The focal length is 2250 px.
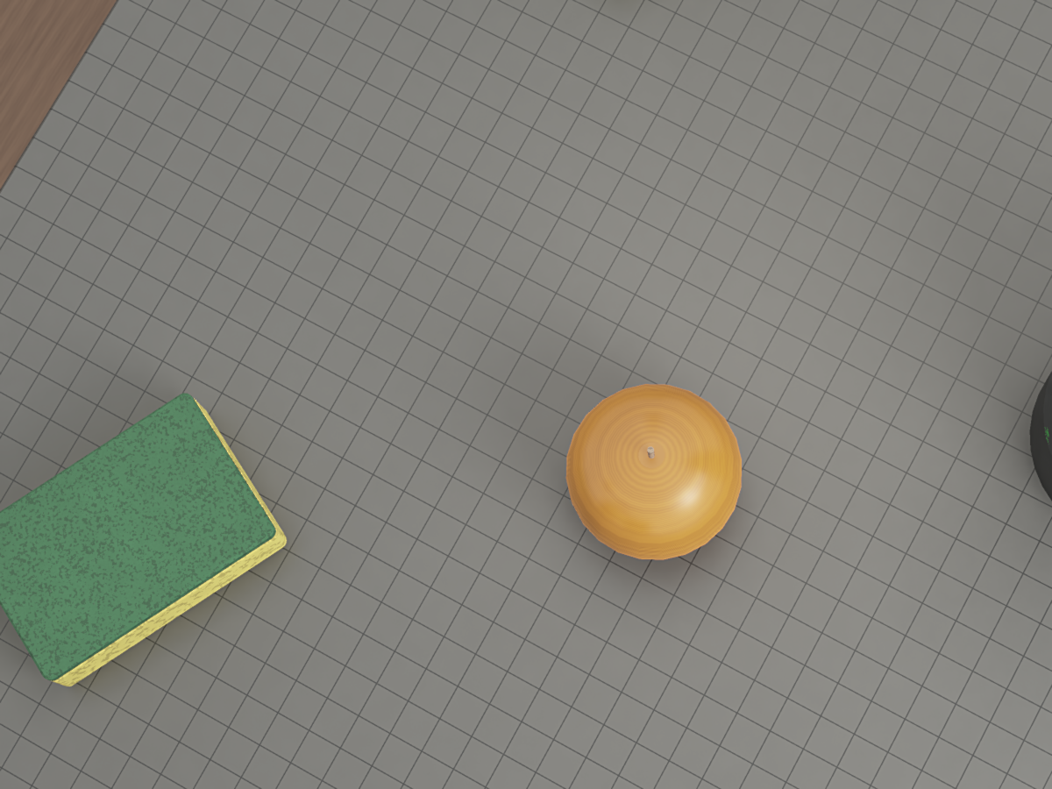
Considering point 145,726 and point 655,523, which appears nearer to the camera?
point 655,523

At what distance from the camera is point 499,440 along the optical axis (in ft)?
2.988

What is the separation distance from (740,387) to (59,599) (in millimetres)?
283

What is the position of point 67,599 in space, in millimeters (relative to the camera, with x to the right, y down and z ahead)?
(-180, 80, 882)

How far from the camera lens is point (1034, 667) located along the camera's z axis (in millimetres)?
872

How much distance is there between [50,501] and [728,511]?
26.8 cm

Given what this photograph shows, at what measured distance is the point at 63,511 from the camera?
890 millimetres

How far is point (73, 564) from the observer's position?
0.885 metres

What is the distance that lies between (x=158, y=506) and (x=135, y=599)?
0.038 meters

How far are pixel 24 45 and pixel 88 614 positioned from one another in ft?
3.240

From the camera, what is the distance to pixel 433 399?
3.008 feet

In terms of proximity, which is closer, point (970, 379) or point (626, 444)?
point (626, 444)

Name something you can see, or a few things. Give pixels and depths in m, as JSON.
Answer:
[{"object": "sponge", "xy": [129, 540], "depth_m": 0.885}]

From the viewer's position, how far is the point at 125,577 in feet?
2.892

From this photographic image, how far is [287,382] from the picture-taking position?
924 mm

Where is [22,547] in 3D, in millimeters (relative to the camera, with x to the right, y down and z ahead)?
(-199, 60, 888)

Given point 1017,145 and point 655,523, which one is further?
point 1017,145

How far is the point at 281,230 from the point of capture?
93.9 cm
